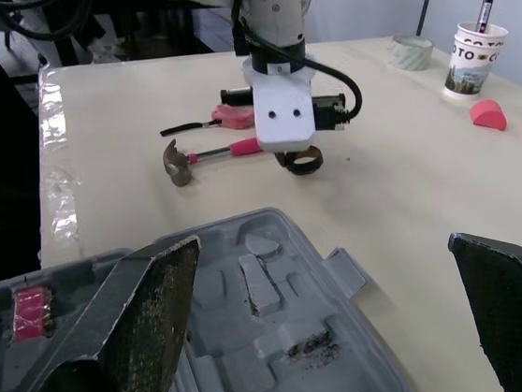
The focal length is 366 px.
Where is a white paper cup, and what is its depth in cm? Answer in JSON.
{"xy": [475, 63], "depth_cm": 53.3}
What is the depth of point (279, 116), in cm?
27.9
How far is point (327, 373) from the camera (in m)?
0.234
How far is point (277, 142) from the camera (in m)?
0.278
